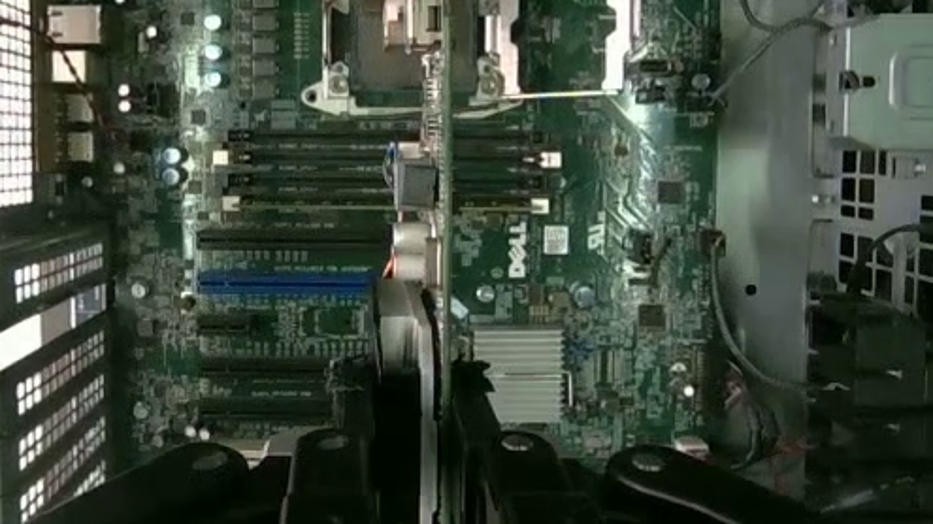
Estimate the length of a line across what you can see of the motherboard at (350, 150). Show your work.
True span ≈ 30.3 cm
Opposite edges: (61, 150), (715, 150)
Span in the image = 715 - 61 = 654 px
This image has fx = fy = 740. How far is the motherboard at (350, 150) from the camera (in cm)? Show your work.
Distance from the camera = focal length · true span / span in the image = 740 · 30.3 / 654 = 34.3 cm
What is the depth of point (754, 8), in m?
0.355
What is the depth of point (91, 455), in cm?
33.0
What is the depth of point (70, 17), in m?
0.321
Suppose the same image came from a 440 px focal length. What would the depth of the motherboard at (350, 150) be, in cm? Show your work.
Distance from the camera = focal length · true span / span in the image = 440 · 30.3 / 654 = 20.4 cm
